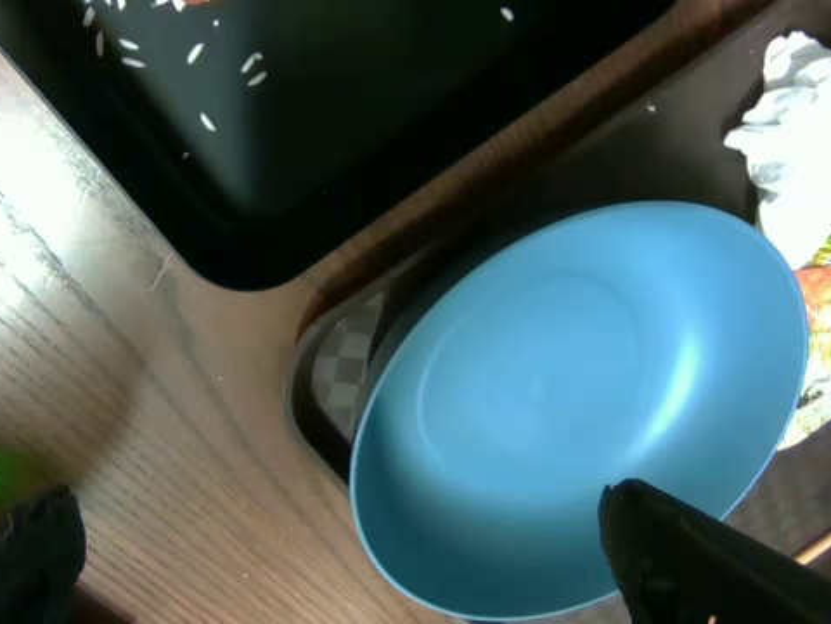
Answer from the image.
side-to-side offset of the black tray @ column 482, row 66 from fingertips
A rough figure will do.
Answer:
5cm to the right
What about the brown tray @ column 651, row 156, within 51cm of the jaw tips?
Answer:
yes
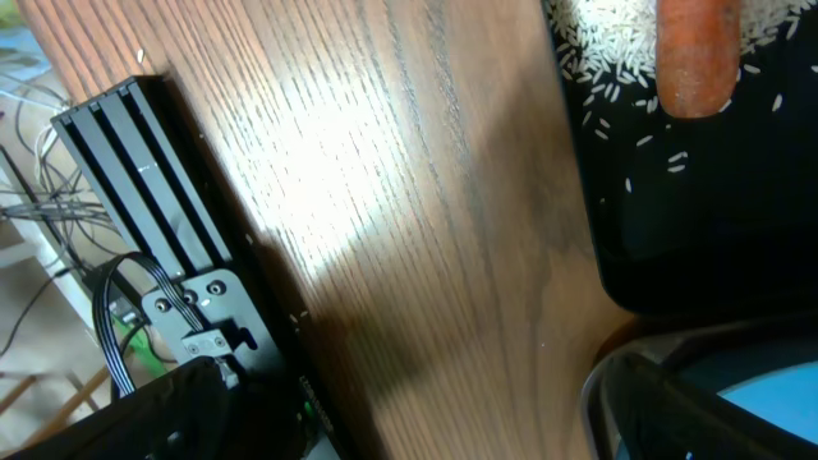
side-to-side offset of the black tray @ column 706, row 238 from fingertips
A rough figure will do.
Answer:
15cm to the right
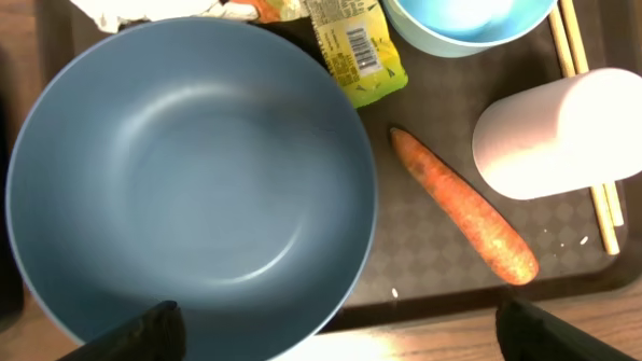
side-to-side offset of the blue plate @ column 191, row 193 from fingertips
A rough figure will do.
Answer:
10cm to the left
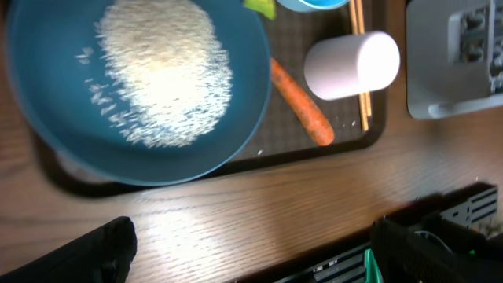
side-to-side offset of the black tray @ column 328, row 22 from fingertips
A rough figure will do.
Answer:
10cm to the right
